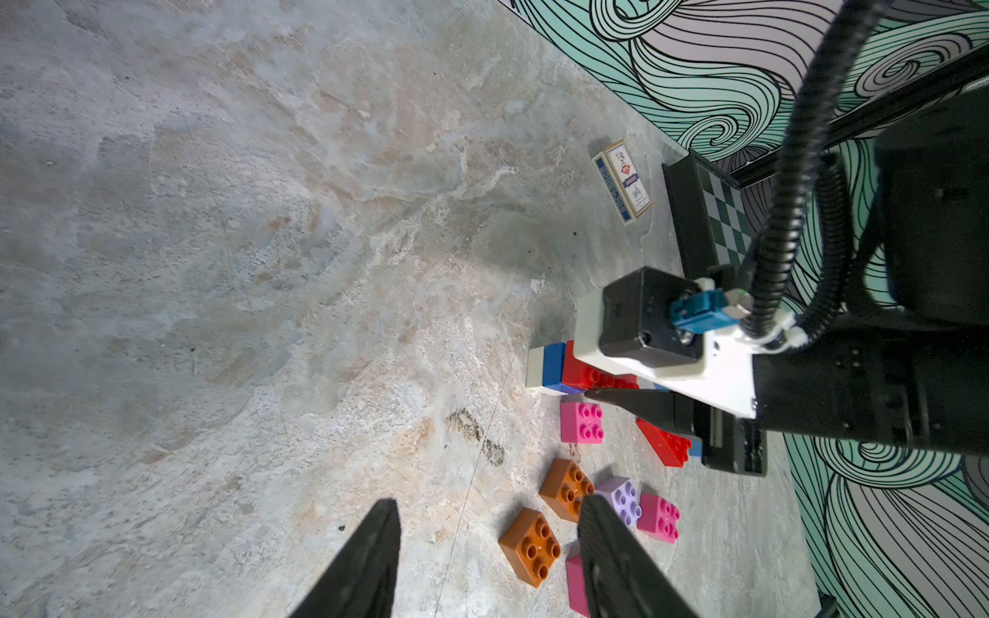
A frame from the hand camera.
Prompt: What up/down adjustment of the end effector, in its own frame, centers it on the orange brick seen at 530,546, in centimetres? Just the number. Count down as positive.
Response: 15.2

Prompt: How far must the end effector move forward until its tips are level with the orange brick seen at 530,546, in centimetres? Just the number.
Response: 8.3

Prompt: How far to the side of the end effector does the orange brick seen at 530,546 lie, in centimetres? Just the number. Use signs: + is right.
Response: 2.9

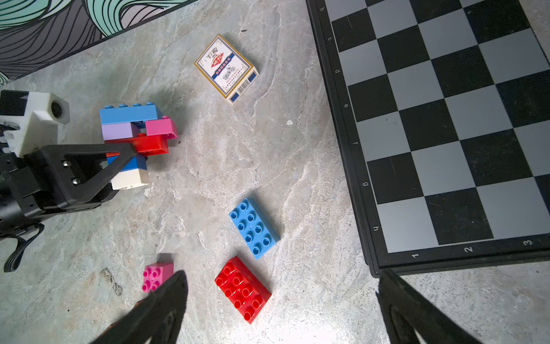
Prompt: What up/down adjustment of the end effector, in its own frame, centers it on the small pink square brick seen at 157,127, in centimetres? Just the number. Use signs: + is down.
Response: -1.9

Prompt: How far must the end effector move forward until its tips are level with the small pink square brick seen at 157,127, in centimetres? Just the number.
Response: 19.4

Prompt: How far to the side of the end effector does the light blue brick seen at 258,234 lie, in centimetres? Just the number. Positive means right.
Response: -2.7

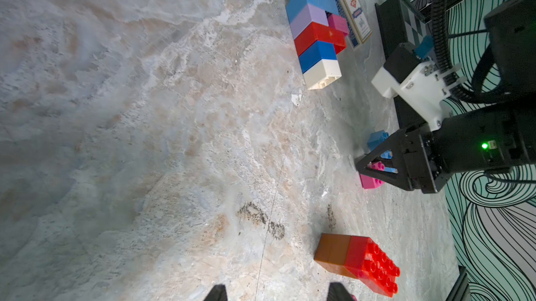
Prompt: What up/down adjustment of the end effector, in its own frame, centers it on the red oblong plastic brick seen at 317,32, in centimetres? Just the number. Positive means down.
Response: -12.4

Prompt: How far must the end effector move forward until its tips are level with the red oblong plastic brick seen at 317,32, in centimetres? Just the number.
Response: 21.6

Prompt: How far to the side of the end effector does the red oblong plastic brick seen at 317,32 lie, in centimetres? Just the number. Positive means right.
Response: 4.7

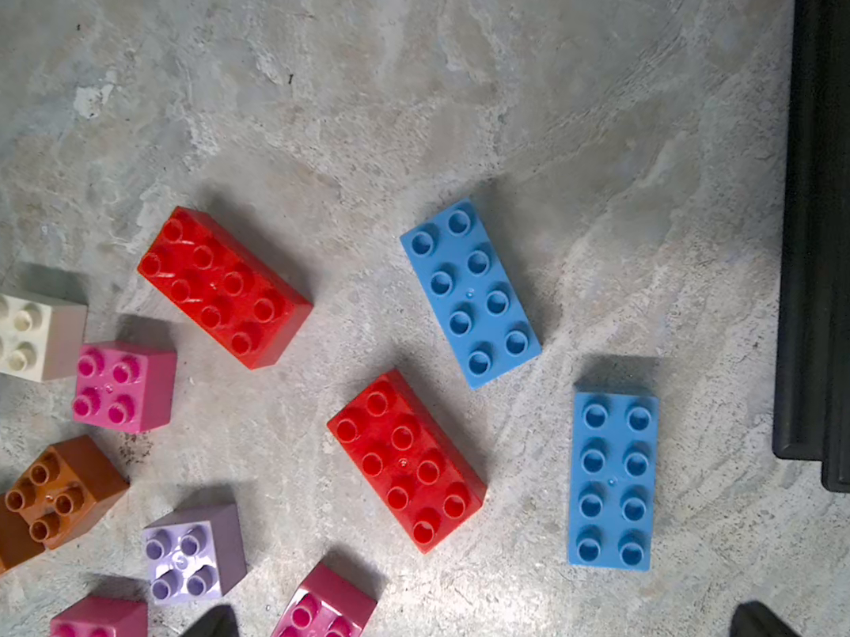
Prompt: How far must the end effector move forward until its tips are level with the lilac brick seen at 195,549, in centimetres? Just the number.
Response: 9.6

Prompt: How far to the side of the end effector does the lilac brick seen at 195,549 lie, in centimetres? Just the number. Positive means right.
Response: -11.8

